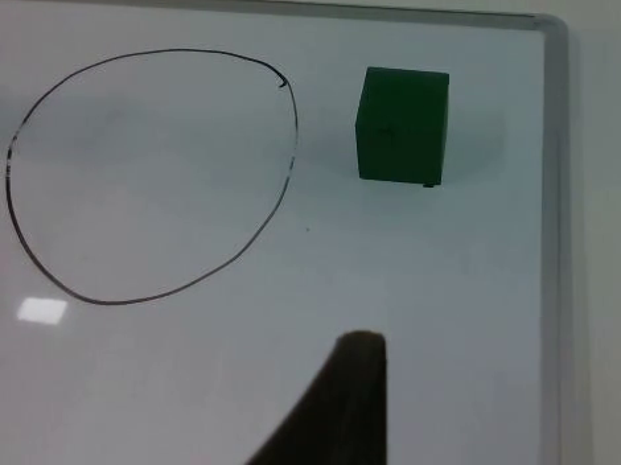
1. How far back from the lens is the green cube?
roughly 0.448m
2. Estimate the green cube's real width, not how big it looks in the image.
roughly 0.051m
